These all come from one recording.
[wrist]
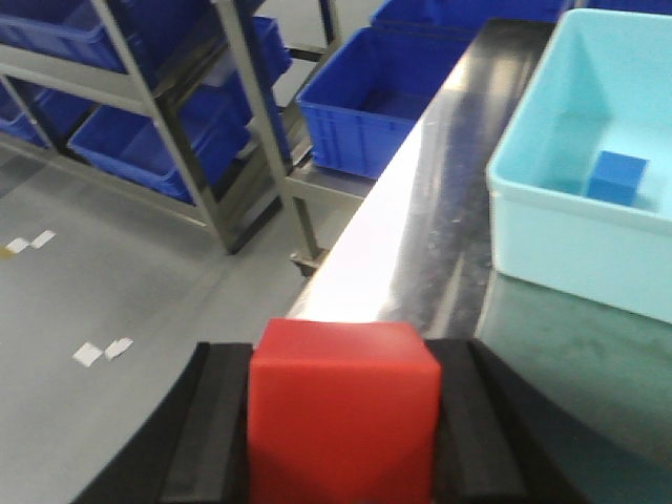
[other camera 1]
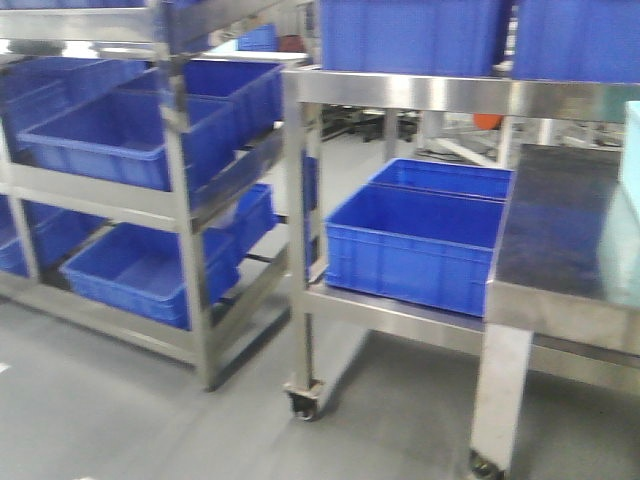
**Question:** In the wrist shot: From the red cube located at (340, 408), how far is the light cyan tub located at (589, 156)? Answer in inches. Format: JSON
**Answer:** {"estimate_in": 18.2}

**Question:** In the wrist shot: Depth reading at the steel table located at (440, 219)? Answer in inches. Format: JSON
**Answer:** {"estimate_in": 18.2}

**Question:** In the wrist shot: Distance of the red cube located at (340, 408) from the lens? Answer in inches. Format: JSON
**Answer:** {"estimate_in": 3.7}

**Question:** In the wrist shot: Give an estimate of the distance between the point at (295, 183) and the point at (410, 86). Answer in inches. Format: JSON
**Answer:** {"estimate_in": 15.2}

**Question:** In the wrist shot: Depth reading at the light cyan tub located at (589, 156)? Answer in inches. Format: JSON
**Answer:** {"estimate_in": 18.9}

